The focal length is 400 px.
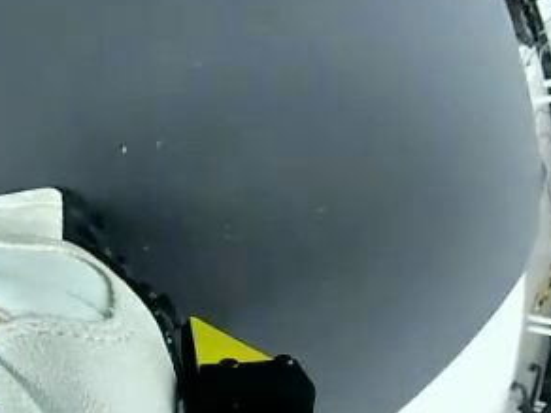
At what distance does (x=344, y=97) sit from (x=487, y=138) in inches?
6.53

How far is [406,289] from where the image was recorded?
9.35 inches

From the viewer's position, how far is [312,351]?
0.20 metres

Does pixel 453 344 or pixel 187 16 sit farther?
pixel 453 344

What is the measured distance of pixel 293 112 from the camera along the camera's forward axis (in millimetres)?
183

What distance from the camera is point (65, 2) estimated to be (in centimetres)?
12.5

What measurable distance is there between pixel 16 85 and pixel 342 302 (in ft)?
0.60

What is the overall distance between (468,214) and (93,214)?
0.835ft

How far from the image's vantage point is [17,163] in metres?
0.12

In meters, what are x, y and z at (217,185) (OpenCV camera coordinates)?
(-0.024, -0.009, 0.164)

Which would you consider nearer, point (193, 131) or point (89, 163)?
point (89, 163)

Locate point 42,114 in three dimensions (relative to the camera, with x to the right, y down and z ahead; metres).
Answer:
(-0.084, -0.034, 0.125)

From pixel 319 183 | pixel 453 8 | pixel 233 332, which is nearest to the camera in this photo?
pixel 233 332

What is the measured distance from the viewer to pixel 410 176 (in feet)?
0.76

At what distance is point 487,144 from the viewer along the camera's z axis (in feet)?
0.95

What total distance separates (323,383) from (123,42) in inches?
7.77

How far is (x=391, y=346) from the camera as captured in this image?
23.6 centimetres

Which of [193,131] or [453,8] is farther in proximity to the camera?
[453,8]

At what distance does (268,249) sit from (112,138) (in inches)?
3.30

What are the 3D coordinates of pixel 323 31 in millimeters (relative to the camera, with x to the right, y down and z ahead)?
(29, -88, 193)

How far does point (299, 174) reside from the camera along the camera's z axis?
0.19 meters

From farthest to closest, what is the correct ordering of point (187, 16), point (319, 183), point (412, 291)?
point (412, 291) → point (319, 183) → point (187, 16)

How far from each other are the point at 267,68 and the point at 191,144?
5.2 cm
